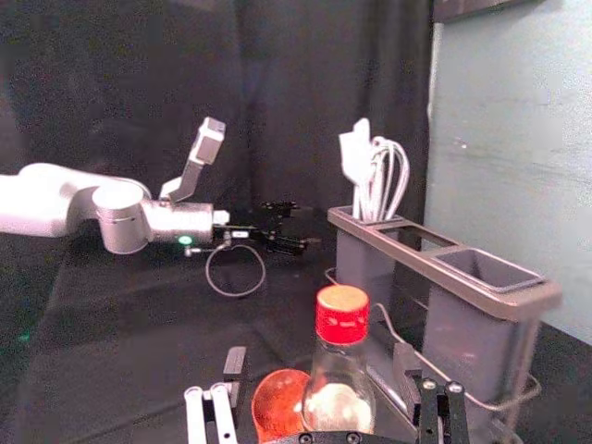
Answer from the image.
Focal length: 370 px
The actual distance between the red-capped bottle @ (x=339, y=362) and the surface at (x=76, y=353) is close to 367 mm.
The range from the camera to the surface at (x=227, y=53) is 825 mm.
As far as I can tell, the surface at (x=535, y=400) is 366 mm from the camera.
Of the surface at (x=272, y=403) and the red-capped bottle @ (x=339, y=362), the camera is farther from the surface at (x=272, y=403).
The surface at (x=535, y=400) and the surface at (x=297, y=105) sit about 780 mm from each other.
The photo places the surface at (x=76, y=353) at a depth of 425 mm.
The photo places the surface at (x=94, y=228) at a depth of 818 mm.
